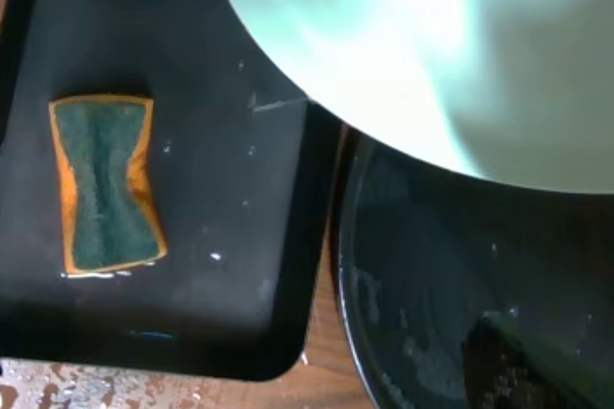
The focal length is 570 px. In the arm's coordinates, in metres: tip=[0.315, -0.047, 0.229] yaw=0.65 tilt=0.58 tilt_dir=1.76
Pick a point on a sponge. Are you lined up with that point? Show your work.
Sponge: at (113, 241)
Spot straight below the gripper: (116, 226)
Offset right in the picture ≈ -0.002 m
Offset up in the picture ≈ -0.007 m
Picture right, in the arm's axes = (cos(yaw), sin(yaw)) = (cos(0.65), sin(0.65)) = (0.796, 0.605)
Picture up, in the arm's axes = (-sin(yaw), cos(yaw)) = (-0.605, 0.796)
Move = offset right × picture right + offset up × picture up = -0.002 × (0.796, 0.605) + (-0.007) × (-0.605, 0.796) = (0.003, -0.007) m
New position = tip + move = (0.315, -0.047) + (0.003, -0.007) = (0.318, -0.054) m
Length of the move = √(0.003² + (-0.007)²) = 0.008 m
Lined up (within 0.02 m)? 0.008 < 0.02, so yes
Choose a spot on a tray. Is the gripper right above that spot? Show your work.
Tray: at (120, 25)
Spot straight below the gripper: (116, 226)
Offset right in the picture ≈ 0.001 m
Offset up in the picture ≈ 0.114 m
Picture right, in the arm's axes = (cos(yaw), sin(yaw)) = (cos(0.65), sin(0.65)) = (0.796, 0.605)
Picture up, in the arm's axes = (-sin(yaw), cos(yaw)) = (-0.605, 0.796)
Move = offset right × picture right + offset up × picture up = 0.001 × (0.796, 0.605) + 0.114 × (-0.605, 0.796) = (-0.068, 0.091) m
New position = tip + move = (0.315, -0.047) + (-0.068, 0.091) = (0.247, 0.044) m
Length of the move = √((-0.068)² + 0.091²) = 0.114 m
Lined up (within 0.02 m)? 0.114 ≥ 0.02, so no
